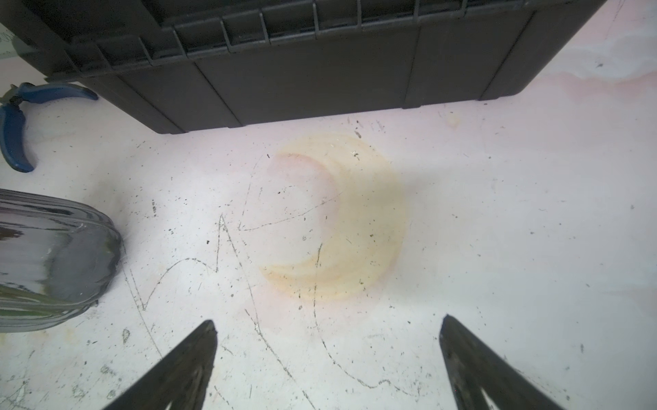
**Distance and direction, both horizontal and vertical, from the gripper's aim to the black toolbox at (197, 64) (cm)? Just the number. Use signs: + is right and up.**
-9.8, +9.6

**If the hand keeps moving straight where it points, how far until the fingertips are level with the black toolbox at (197, 64) (cm)? Just the number.**
13.4

